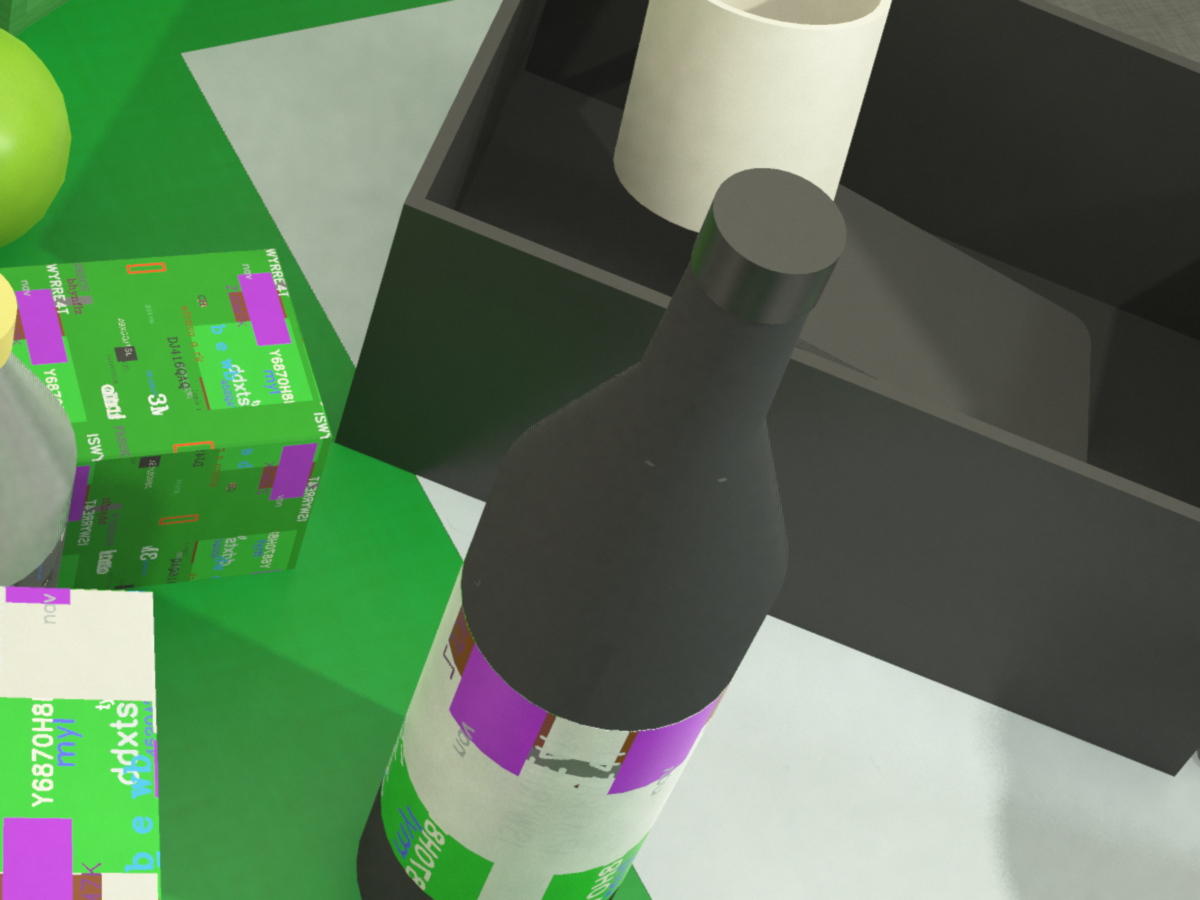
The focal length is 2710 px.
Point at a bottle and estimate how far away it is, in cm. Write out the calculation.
Position in the image: (609, 586)
Edges: (486, 501), (769, 609)
Size in pixels = √((769 − 486)² + (609 − 501)²) = 303 px
True size ≈ 7.4 cm
Distance from the camera = focal length × true size ÷ size in pixels = 2710 × 7.4 ÷ 303 = 66.2 cm
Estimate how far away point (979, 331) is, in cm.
94.2
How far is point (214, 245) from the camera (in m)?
0.932
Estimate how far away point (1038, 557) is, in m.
0.838
